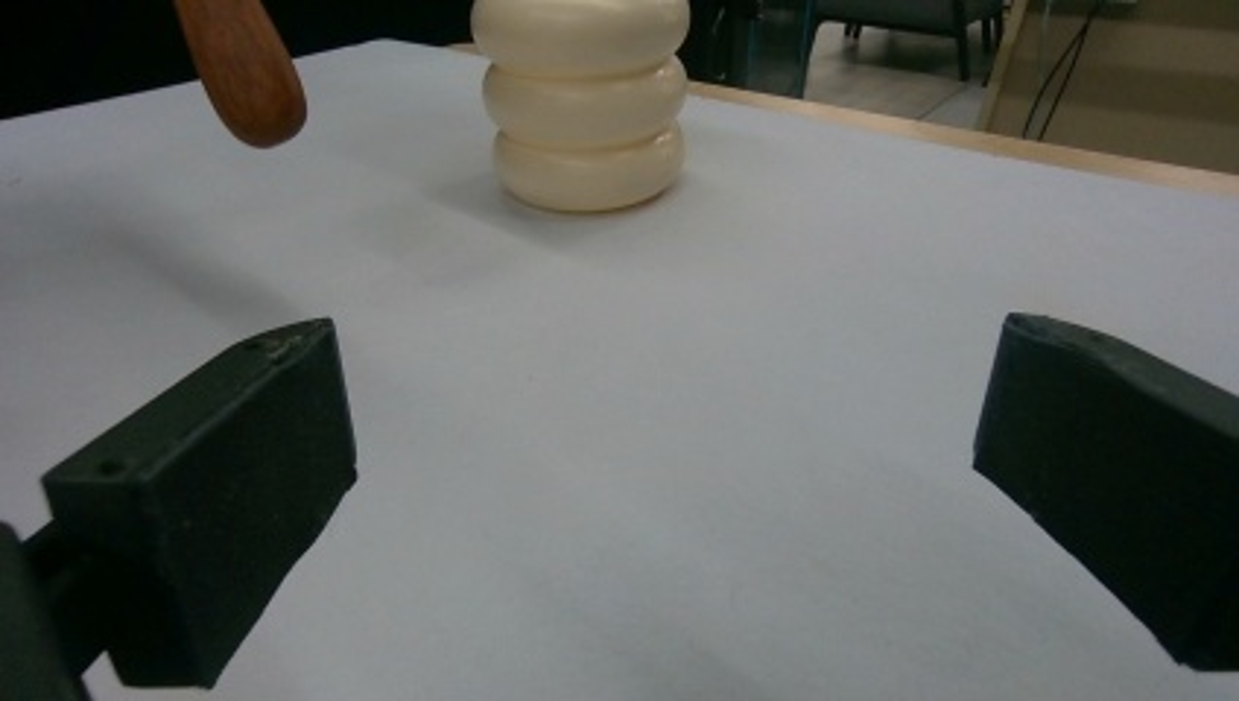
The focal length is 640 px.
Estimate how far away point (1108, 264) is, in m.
0.266
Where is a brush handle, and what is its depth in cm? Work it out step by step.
Location: (238, 51)
Endpoints: (203, 84), (282, 45)
Apparent span = sqrt((282 - 203)**2 + (84 - 45)**2) = 88 px
Actual span ~ 2.8 cm
Depth = focal length * actual span / apparent span = 640 * 2.8 / 88 = 20.4 cm
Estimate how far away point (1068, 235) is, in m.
0.287
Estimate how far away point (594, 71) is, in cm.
28.1
